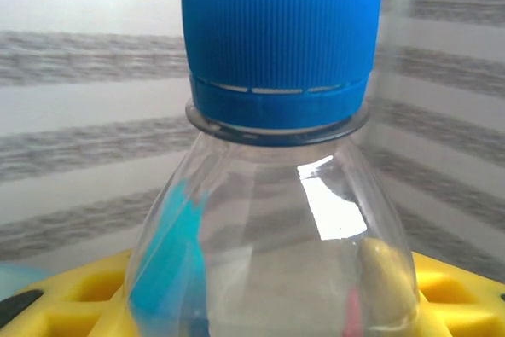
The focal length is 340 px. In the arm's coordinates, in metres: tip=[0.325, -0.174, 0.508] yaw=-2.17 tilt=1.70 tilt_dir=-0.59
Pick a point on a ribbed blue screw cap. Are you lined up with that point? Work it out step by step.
Ribbed blue screw cap: at (281, 38)
Where the gripper would land if it went straight down: (270, 257)
Offset right in the picture ≈ -0.004 m
Offset up in the picture ≈ -0.008 m (measured parallel to the ground, though from here the point appears above the landing spot)
Picture right, in the arm's axes = (cos(yaw), sin(yaw)) = (cos(-2.17), sin(-2.17)) = (-0.564, -0.826)
Picture up, in the arm's axes = (-sin(yaw), cos(yaw)) = (0.826, -0.564)
Move = offset right × picture right + offset up × picture up = -0.004 × (-0.564, -0.826) + (-0.008) × (0.826, -0.564) = (-0.004, 0.008) m
New position = tip + move = (0.325, -0.174) + (-0.004, 0.008) = (0.321, -0.166) m
Length of the move = √((-0.004)² + 0.008²) = 0.009 m
Lined up (within 0.02 m)? 0.009 < 0.02, so yes
